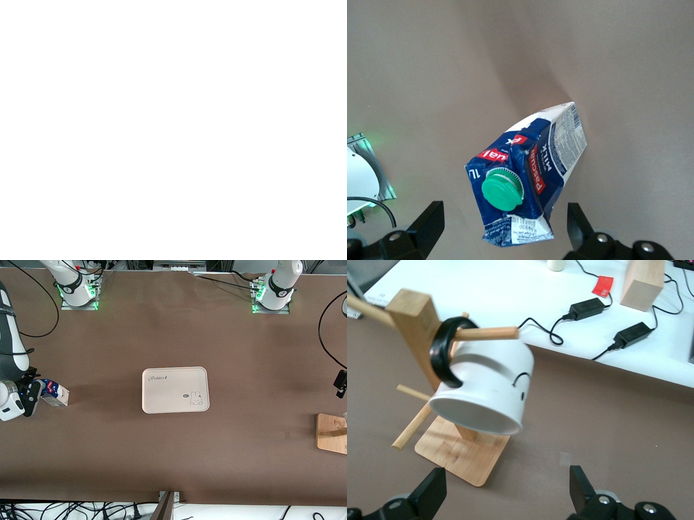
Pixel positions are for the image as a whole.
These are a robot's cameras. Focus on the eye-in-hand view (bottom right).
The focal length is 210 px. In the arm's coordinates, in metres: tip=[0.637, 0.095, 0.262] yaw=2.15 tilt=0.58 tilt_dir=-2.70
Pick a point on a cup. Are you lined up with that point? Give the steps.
Cup: at (486, 393)
Spot straight below the gripper: (505, 490)
Error right in the picture ≈ -0.021 m
Error up in the picture ≈ 0.061 m
Picture right, in the arm's axes = (cos(yaw), sin(yaw)) = (cos(2.15), sin(2.15)) = (-0.547, 0.837)
Picture up, in the arm's axes = (-sin(yaw), cos(yaw)) = (-0.837, -0.547)
Move = error right × picture right + error up × picture up = -0.021 × (-0.547, 0.837) + 0.061 × (-0.837, -0.547) = (-0.040, -0.051) m
Goal = tip + move = (0.637, 0.095) + (-0.040, -0.051) = (0.597, 0.044) m
Distance to move = √((-0.040)² + (-0.051)²) = 0.065 m
Lined up (within 0.02 m)? 0.065 ≥ 0.02, so no
